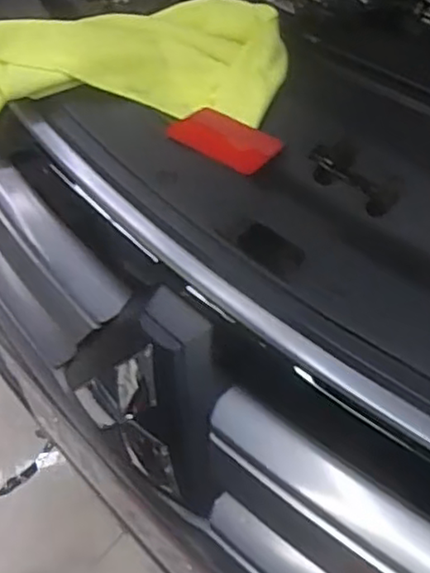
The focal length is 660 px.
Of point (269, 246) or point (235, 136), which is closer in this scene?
point (269, 246)

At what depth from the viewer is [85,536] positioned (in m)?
1.408

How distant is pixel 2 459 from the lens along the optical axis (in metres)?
1.673

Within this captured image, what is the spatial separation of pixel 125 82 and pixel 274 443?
39.8cm

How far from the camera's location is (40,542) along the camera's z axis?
4.657 ft

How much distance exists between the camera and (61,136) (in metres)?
0.687

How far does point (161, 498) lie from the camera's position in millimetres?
633

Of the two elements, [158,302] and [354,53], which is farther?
[354,53]

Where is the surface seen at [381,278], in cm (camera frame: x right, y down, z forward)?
(14.1, -0.8, 56.7)

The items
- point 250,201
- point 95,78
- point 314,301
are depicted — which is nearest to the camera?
point 314,301

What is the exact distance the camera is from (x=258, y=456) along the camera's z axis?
569mm

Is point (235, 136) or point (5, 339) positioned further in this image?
point (5, 339)

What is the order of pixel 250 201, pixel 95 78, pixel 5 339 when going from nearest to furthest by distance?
1. pixel 250 201
2. pixel 95 78
3. pixel 5 339

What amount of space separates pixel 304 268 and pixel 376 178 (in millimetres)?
138

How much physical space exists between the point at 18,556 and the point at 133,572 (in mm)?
239

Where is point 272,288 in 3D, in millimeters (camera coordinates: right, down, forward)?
(49, 1, 569)

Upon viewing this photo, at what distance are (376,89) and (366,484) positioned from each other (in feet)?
1.279

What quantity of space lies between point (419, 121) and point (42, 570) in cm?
118.0

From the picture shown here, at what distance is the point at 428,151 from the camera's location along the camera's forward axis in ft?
2.115

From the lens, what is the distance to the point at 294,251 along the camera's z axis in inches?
23.17

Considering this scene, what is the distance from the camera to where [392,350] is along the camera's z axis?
0.526 meters

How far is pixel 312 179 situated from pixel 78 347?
0.286m

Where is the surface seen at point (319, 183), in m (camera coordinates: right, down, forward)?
(0.101, -0.099, 0.635)
